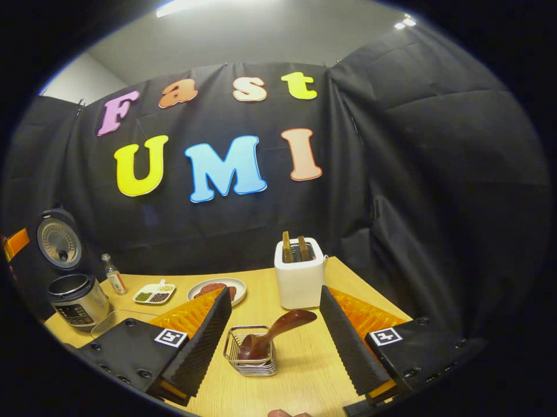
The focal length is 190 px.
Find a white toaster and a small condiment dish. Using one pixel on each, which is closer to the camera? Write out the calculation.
White toaster: pixel (300, 277), depth ≈ 41.6 cm
Small condiment dish: pixel (153, 292), depth ≈ 52.6 cm
Comparison: 41.6 < 52.6
Closer: white toaster
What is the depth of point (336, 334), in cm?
9.0
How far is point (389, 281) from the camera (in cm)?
73.0
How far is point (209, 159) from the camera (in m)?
0.797
